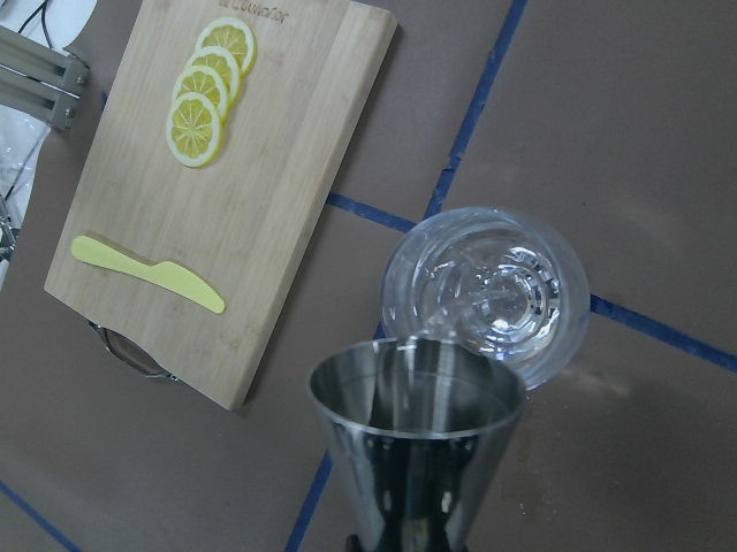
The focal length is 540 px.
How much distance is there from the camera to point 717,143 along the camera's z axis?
0.325 m

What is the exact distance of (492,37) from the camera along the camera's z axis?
379 mm

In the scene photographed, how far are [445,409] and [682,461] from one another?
202mm

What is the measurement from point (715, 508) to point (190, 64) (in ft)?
1.621

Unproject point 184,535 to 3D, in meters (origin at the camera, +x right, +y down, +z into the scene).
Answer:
(-0.157, 0.219, 0.457)

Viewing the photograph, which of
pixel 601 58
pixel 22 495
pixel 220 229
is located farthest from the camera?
pixel 22 495

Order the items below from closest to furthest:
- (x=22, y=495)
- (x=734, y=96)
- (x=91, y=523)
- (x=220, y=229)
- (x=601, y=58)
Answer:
(x=734, y=96)
(x=601, y=58)
(x=220, y=229)
(x=91, y=523)
(x=22, y=495)

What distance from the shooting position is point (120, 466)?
48.6 centimetres

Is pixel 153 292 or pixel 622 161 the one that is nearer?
pixel 622 161

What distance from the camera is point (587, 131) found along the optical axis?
353 millimetres

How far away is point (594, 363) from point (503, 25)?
241 millimetres

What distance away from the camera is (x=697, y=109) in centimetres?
33.0

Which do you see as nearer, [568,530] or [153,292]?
[568,530]

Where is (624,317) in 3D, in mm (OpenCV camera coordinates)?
(162, 25, 339)

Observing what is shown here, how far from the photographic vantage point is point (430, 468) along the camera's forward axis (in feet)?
0.553

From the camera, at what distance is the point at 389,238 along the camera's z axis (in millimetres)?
400

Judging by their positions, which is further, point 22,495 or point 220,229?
point 22,495

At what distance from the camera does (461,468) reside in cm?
17.1

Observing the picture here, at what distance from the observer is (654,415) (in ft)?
1.085

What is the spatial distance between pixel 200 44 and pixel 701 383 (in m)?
0.449

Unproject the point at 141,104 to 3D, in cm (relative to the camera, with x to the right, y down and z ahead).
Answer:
(-20.3, -15.6, 47.5)

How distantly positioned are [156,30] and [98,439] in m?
0.377

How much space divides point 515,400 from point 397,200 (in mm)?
233
